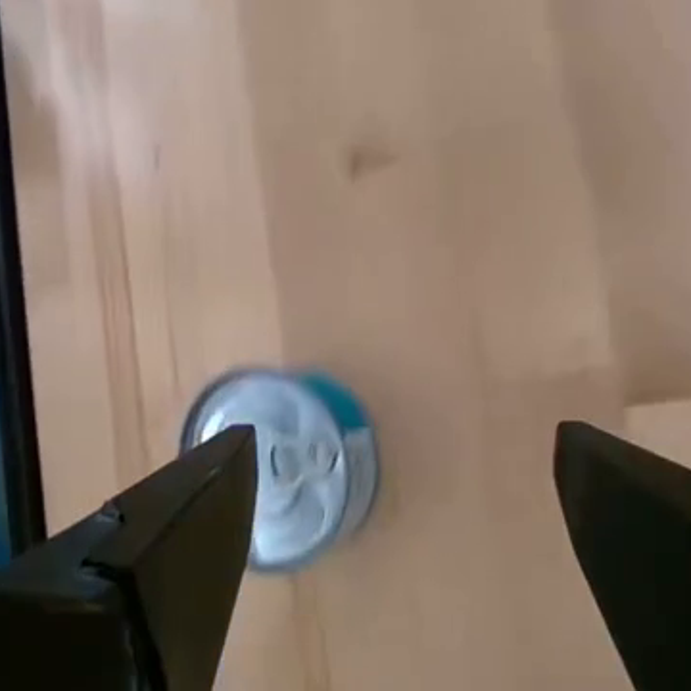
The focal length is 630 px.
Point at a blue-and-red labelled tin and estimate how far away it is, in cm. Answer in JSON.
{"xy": [302, 411], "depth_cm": 25.4}
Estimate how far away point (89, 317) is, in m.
0.358
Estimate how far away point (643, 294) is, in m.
0.222
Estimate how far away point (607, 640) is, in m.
0.225
